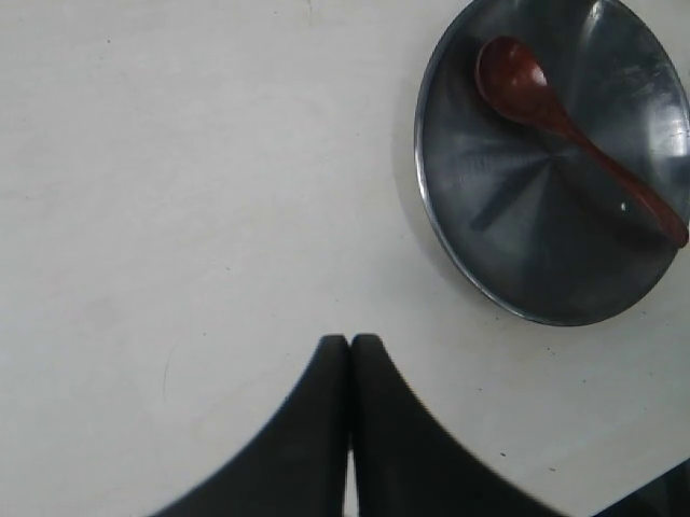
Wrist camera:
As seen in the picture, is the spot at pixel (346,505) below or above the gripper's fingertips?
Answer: below
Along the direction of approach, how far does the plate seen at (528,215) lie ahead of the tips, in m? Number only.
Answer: 0.195
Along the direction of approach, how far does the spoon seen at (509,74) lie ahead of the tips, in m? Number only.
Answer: 0.209
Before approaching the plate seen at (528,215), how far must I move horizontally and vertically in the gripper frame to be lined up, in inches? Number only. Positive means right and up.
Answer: [4.2, -1.1]
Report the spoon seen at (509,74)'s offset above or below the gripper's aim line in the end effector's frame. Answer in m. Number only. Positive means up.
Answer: 0.051
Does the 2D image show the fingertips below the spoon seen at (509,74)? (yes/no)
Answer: yes
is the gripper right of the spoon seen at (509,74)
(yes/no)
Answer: no
